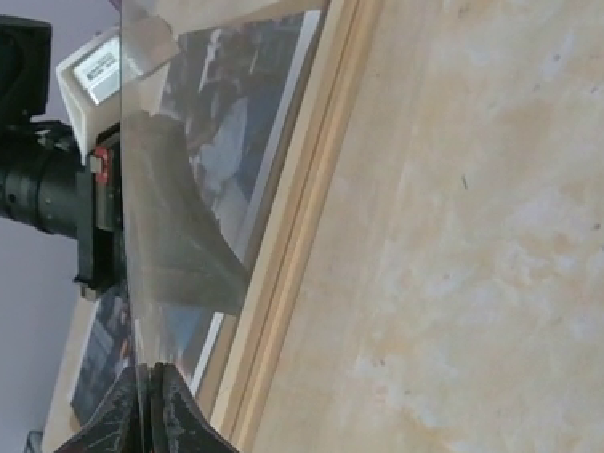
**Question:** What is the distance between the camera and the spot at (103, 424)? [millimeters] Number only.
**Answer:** 101

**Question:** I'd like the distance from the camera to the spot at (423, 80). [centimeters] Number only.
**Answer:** 34.8

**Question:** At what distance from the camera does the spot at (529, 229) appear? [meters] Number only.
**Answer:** 0.272

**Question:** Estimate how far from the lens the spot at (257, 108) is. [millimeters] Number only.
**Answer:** 488

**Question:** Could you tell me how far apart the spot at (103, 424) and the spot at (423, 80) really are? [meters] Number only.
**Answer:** 0.280

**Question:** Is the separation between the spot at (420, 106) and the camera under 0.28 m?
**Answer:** no

